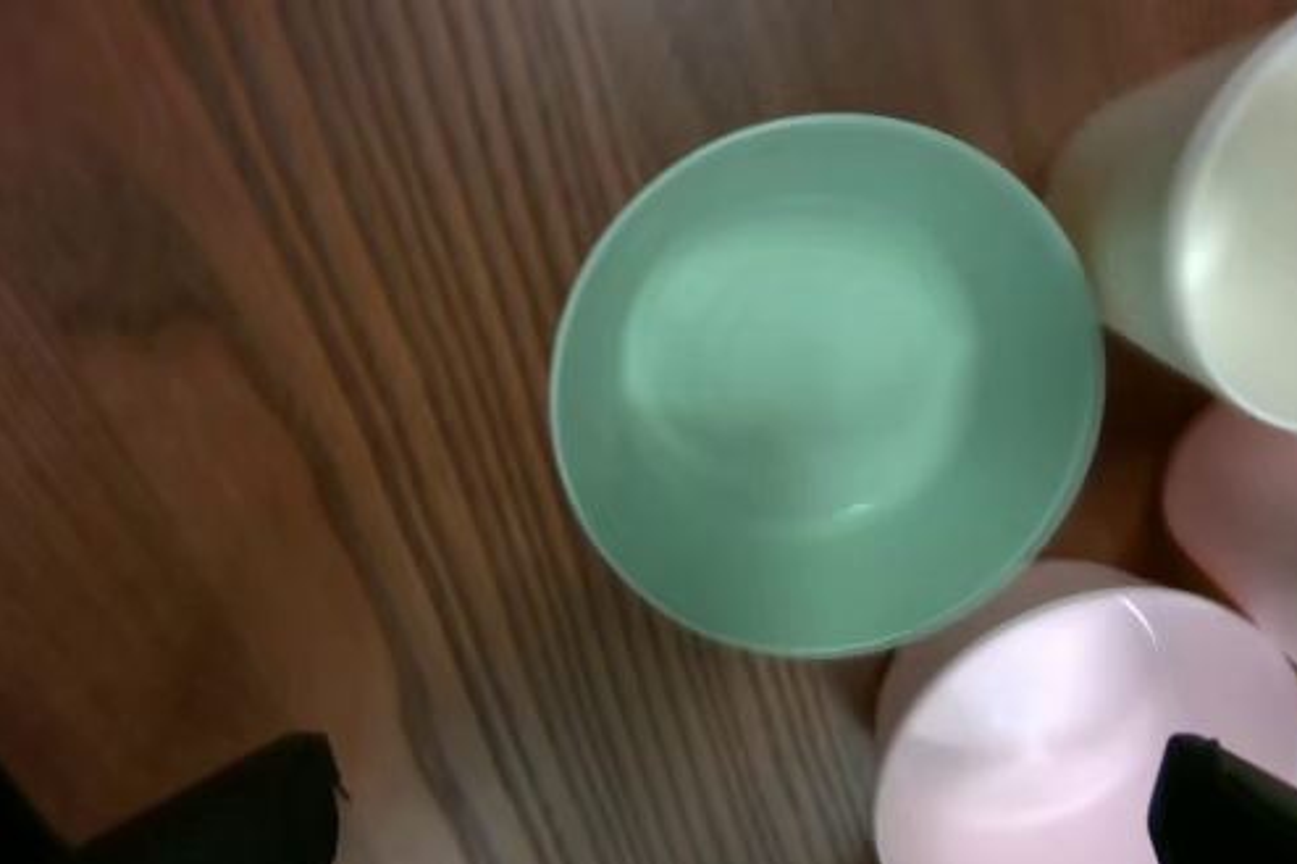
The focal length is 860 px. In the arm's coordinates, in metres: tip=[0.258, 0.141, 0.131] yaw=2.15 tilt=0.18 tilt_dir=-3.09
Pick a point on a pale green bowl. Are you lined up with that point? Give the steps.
Pale green bowl: at (828, 384)
Going straight down, the gripper lands at: (699, 435)
Error right in the picture ≈ 0.036 m
Error up in the picture ≈ 0.015 m
Picture right, in the arm's axes = (cos(yaw), sin(yaw)) = (cos(2.15), sin(2.15)) = (-0.547, 0.837)
Picture up, in the arm's axes = (-sin(yaw), cos(yaw)) = (-0.837, -0.547)
Move = error right * picture right + error up * picture up = 0.036 * (-0.547, 0.837) + 0.015 * (-0.837, -0.547) = (-0.032, 0.022) m
Goal = tip + move = (0.258, 0.141) + (-0.032, 0.022) = (0.226, 0.163) m
Length of the move = sqrt((-0.032)^2 + 0.022^2) = 0.039 m
Lined up (within 0.02 m)? 0.039 >= 0.02, so no
